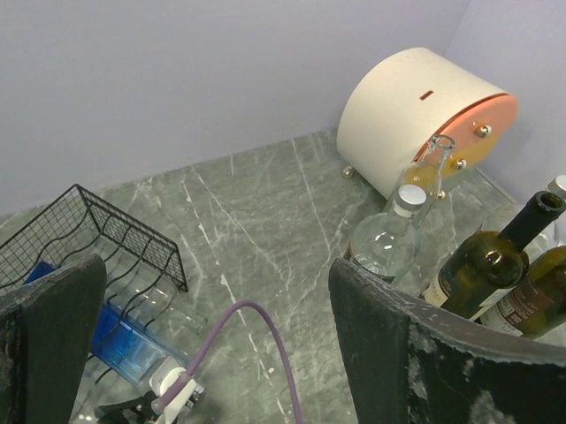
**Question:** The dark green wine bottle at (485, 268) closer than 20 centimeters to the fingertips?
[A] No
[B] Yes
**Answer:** A

